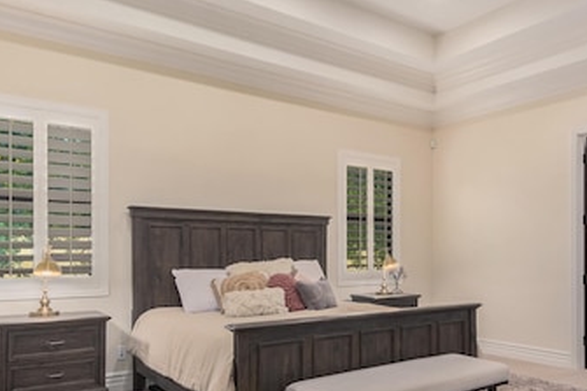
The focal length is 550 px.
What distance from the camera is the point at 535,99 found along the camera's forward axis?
5764 millimetres

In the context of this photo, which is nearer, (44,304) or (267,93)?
(44,304)

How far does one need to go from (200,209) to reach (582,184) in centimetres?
388

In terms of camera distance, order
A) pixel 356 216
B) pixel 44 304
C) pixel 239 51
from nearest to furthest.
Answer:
pixel 44 304
pixel 239 51
pixel 356 216

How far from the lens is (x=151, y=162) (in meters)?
5.26

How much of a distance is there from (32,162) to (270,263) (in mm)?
2103

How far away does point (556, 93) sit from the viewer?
5.55 m

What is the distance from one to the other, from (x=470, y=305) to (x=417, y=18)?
3.19 meters

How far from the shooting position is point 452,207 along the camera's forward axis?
680 cm

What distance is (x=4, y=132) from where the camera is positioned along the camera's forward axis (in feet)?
15.4

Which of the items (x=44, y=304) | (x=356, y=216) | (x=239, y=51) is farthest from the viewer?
(x=356, y=216)

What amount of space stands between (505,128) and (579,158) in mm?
1006

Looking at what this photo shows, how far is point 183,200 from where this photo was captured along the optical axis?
5.37 m

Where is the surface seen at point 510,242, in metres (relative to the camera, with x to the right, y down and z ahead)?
(2.50, 0.54, 5.96)

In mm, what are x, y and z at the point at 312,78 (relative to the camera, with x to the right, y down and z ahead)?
(237, -1248, 5987)

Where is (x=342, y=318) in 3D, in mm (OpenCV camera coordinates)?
(325, 793, 3469)

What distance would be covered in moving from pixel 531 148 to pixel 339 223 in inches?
92.0

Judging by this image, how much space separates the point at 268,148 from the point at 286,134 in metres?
0.28

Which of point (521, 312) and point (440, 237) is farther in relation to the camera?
point (440, 237)

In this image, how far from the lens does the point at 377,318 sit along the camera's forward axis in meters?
3.67

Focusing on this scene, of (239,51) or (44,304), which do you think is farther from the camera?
(239,51)

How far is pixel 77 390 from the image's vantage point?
14.0 feet

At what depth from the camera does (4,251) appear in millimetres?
4626
